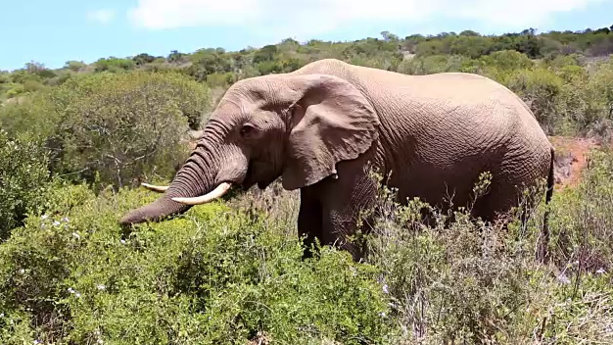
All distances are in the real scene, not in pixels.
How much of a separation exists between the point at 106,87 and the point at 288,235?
54.5 feet

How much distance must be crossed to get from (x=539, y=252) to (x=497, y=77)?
63.7ft

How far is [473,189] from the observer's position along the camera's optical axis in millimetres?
5895

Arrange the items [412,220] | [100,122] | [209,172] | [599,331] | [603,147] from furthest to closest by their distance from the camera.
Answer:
[100,122]
[603,147]
[209,172]
[412,220]
[599,331]

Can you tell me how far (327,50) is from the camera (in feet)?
197

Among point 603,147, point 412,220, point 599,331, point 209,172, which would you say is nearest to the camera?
point 599,331

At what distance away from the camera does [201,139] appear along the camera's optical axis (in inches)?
234

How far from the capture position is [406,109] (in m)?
6.22

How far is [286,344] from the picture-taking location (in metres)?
3.97

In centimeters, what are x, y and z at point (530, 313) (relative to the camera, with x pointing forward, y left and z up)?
(404, -136, -85)

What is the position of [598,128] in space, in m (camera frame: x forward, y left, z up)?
(19.62, -8.62, 1.29)

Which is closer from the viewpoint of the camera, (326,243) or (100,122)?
(326,243)

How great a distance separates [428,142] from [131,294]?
3.20m

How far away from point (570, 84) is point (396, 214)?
18.5 meters

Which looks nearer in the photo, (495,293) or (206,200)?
(495,293)

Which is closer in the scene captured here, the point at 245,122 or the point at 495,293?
the point at 495,293

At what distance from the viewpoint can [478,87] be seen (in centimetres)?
679

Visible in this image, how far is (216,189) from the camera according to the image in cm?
571

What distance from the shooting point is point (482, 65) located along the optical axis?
3195 cm

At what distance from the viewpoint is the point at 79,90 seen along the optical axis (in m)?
22.4

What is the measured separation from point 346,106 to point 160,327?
9.34ft

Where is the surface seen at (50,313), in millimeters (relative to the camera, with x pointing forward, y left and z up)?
(5031, 1941, -1065)

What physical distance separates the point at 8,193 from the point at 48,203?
1.58m
